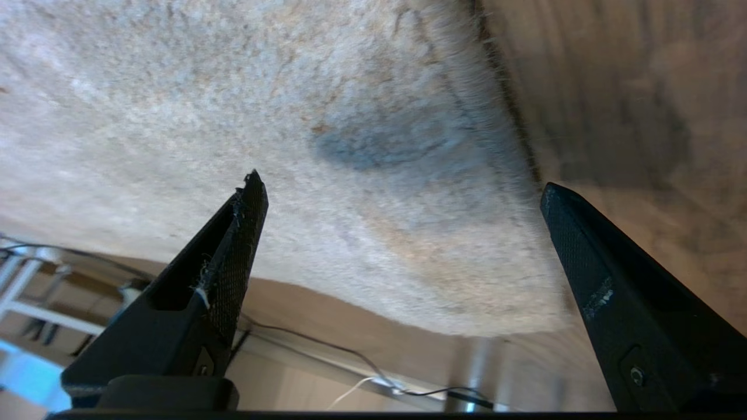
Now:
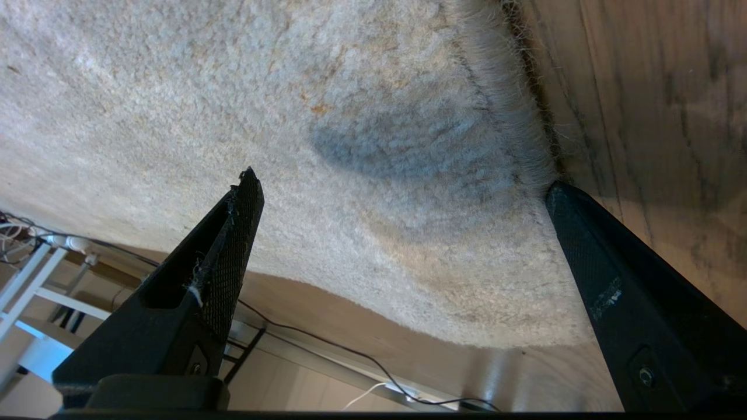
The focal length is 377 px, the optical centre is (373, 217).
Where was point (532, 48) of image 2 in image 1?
[509, 78]
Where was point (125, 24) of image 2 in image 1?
[128, 52]
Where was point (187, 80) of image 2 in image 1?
[186, 102]
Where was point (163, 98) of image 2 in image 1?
[160, 118]
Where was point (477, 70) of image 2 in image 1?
[462, 96]
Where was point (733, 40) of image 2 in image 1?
[671, 75]
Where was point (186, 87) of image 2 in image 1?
[185, 108]
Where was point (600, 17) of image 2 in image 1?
[565, 54]
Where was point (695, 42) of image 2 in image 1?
[642, 76]
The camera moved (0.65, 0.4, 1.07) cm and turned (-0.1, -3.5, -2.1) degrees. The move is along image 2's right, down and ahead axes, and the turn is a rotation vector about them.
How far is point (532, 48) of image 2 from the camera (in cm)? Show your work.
In image 1: (509, 78)
Lens distortion: small
Corrected for the turn = (509, 78) rotated by (0.1, 3.5, 2.1) degrees = (541, 79)
Disparity in y = 79 - 48 = 31 px
Pixels from centre = 79 - 217 = -138 px
Depth = (focal length * move down - pixels from centre * move ahead) / disparity = (377 * 0.4 - (-138) * 1.07) / 31 = (150.8 - (-147.66)) / 31 = 298.46 / 31 = 9.6 cm
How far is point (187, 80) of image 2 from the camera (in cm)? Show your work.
In image 1: (186, 102)
Lens distortion: small
Corrected for the turn = (186, 102) rotated by (0.1, 3.5, 2.1) degrees = (218, 98)
Disparity in x = 218 - 187 = 31 px
Pixels from centre = 218 - 373 = -155 px
Depth = (focal length * move right - pixels from centre * move ahead) / disparity = (377 * 0.65 - (-155) * 1.07) / 31 = (245.05 - (-165.85)) / 31 = 410.9 / 31 = 13.3 cm
